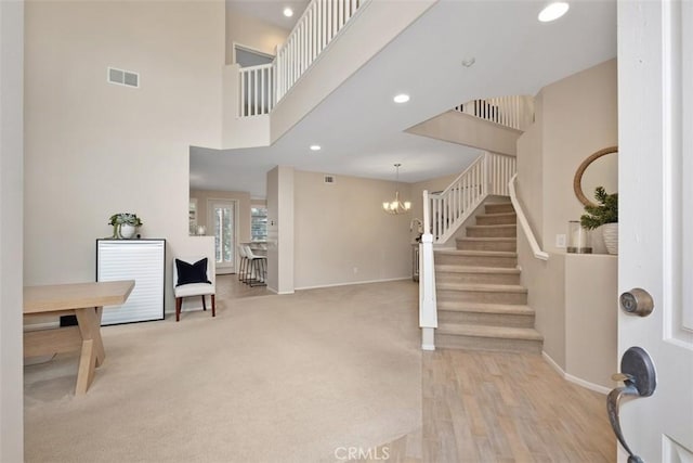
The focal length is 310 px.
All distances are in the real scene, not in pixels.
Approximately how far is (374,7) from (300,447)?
3.01m

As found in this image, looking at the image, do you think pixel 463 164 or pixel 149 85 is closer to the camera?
pixel 149 85

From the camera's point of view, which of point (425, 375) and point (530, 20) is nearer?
point (530, 20)

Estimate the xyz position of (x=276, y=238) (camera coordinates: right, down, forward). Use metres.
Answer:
(-1.35, 0.13, 6.00)

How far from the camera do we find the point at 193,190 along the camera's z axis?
887cm

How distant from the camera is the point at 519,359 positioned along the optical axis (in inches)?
113

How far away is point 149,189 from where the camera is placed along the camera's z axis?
14.5 feet

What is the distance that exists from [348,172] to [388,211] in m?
1.34

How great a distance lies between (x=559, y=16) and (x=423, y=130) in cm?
243

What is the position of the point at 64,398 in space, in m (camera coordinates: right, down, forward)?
(-1.99, 1.18, 2.18)

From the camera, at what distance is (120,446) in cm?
170

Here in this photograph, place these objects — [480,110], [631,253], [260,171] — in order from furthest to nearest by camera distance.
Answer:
[260,171]
[480,110]
[631,253]

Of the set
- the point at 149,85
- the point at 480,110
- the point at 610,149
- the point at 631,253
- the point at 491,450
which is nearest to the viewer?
the point at 631,253

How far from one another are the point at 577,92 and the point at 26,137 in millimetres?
6030

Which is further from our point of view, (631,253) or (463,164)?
(463,164)

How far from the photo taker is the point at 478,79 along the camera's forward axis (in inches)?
109

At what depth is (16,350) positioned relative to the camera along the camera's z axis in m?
0.76

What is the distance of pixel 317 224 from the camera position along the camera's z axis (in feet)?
22.0

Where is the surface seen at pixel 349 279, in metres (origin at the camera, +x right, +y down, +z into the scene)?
(0.06, 1.10, 7.12)

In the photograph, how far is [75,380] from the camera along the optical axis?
2.47 m

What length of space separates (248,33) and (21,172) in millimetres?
6386

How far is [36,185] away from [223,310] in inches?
109

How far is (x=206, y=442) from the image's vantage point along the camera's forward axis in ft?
5.65
